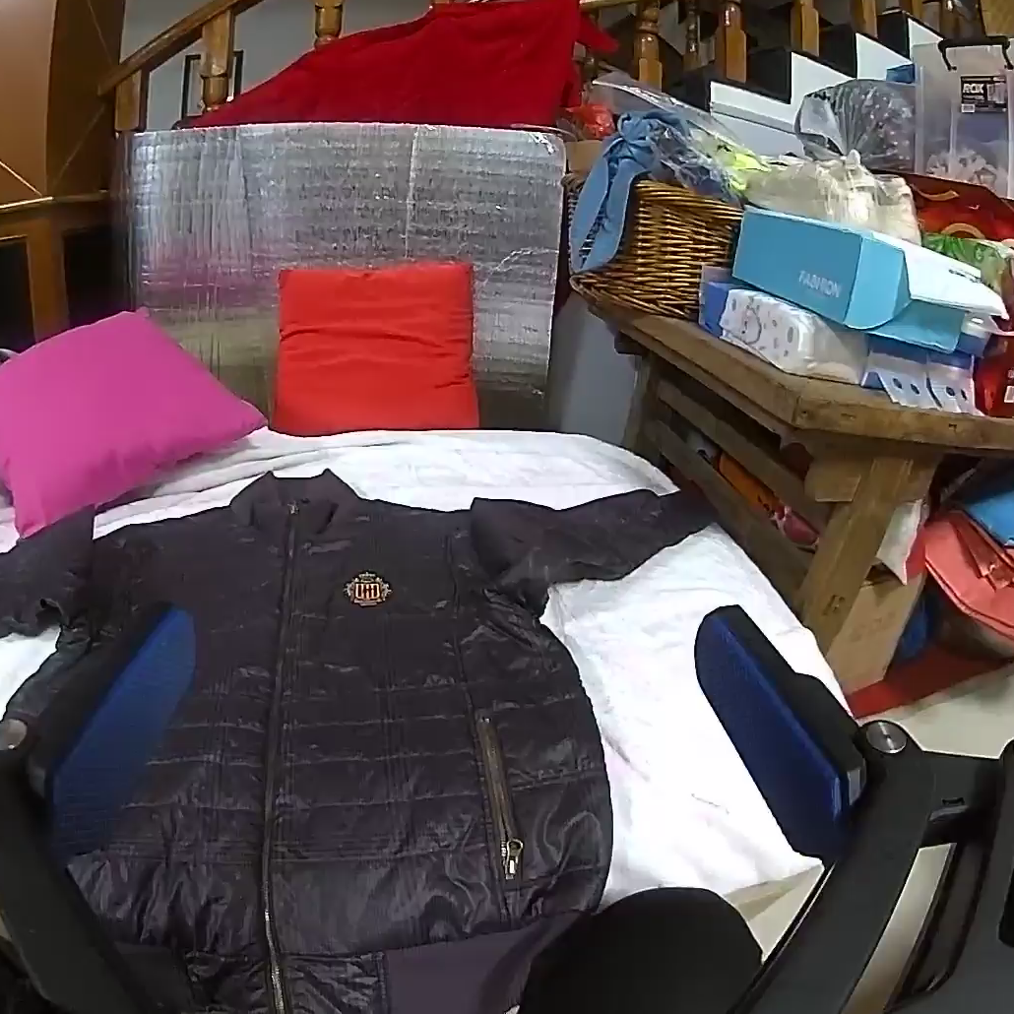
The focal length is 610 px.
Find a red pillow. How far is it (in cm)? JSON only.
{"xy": [377, 345], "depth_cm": 119.0}
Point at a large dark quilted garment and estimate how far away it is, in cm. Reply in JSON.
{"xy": [366, 811], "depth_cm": 36.8}
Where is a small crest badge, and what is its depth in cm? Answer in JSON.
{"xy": [366, 589], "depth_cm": 62.5}
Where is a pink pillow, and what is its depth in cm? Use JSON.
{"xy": [103, 403], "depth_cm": 77.2}
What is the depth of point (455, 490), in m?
0.883
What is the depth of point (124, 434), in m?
0.752
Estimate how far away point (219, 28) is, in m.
1.093
